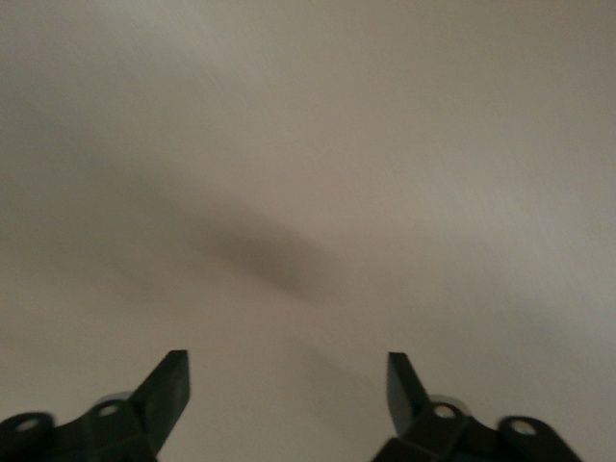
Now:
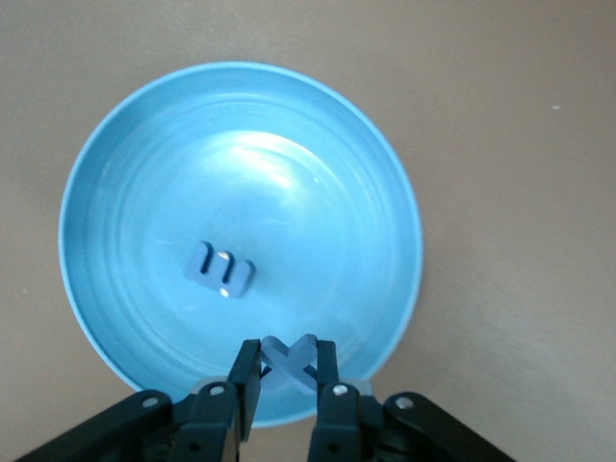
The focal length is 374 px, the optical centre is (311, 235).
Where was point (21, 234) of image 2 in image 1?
out of view
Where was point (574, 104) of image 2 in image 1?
out of view
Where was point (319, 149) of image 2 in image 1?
out of view
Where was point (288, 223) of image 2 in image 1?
out of view
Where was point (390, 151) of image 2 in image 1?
out of view
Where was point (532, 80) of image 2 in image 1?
out of view
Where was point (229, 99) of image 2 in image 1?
out of view
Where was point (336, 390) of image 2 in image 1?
on the gripper
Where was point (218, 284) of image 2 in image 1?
out of view
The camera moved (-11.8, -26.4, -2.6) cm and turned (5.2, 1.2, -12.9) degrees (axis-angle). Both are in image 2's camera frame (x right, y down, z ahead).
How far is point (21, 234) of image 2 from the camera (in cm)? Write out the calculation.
In image 1: out of view, so can't triangulate
Estimated depth ≈ 23.4 cm
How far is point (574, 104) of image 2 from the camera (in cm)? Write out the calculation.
In image 1: out of view, so can't triangulate
Estimated depth ≈ 20.6 cm
